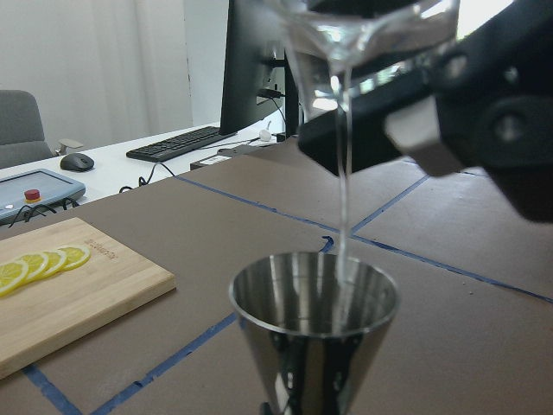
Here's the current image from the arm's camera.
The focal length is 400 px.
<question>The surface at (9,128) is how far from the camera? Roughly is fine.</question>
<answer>1869 millimetres</answer>
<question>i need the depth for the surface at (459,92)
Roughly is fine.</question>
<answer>84 millimetres</answer>
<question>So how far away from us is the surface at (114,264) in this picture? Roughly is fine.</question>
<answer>471 millimetres</answer>
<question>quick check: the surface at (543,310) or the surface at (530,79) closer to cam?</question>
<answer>the surface at (530,79)</answer>
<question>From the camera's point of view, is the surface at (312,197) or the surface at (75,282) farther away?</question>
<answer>the surface at (312,197)</answer>
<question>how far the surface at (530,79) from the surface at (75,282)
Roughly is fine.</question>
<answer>458 millimetres</answer>
